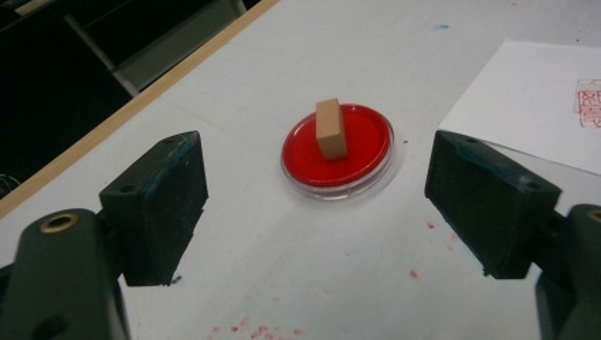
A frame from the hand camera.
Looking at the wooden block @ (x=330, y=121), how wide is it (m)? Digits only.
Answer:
0.016
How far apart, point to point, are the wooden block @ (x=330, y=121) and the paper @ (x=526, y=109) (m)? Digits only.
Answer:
0.126
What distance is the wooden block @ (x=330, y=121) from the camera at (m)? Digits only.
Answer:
0.193
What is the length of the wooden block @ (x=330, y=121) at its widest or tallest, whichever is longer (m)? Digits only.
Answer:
0.040
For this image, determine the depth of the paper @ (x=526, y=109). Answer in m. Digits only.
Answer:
0.195
